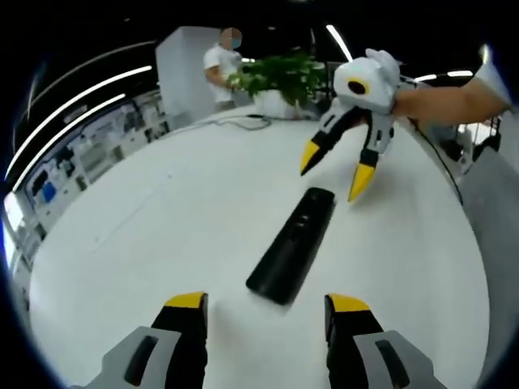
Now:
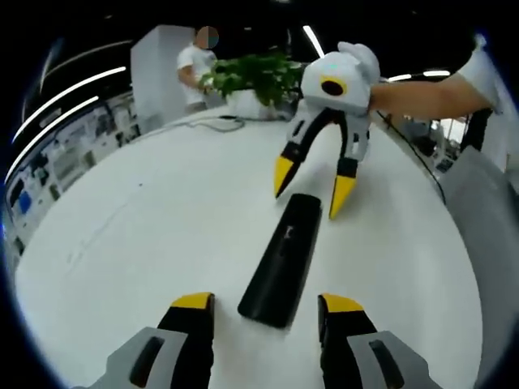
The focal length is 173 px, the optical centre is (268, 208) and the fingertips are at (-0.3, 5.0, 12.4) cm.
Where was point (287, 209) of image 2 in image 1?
[302, 200]
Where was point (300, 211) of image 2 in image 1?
[314, 203]
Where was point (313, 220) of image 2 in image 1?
[327, 211]
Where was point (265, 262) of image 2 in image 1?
[276, 245]
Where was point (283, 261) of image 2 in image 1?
[293, 245]
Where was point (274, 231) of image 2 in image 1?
[288, 219]
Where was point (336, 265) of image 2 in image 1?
[345, 253]
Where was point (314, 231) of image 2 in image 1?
[326, 220]
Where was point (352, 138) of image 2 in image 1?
[376, 133]
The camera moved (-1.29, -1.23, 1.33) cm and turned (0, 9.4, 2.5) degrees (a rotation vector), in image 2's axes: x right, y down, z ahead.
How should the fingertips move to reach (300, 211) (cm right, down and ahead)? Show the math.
In image 1: (314, 203)
Lens distortion: too large to triangulate
Depth by eye: about 18.6 cm
Right of the camera = (x - centre x) * depth / focal length = (300 - 268) * 18.6 / 173 = 3.4 cm
Down from the camera = (y - centre y) * depth / focal length = (211 - 208) * 18.6 / 173 = 0.3 cm
Offset = (right, down, depth) - fingertips = (3.4, 0.3, 18.6) - (-0.3, 5.0, 12.4) = (3.7, -4.7, 6.2) cm
Would closing now pinch that exact spot? no
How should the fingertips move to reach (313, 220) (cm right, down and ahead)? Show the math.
In image 1: (327, 211)
Lens distortion: too large to triangulate
Depth by eye: about 18.0 cm
Right of the camera: about 4.8 cm
Down from the camera: about 1.4 cm
Offset = (right, down, depth) - fingertips = (4.8, 1.4, 18.0) - (-0.3, 5.0, 12.4) = (5.1, -3.6, 5.6) cm
Would closing now pinch that exact spot? no
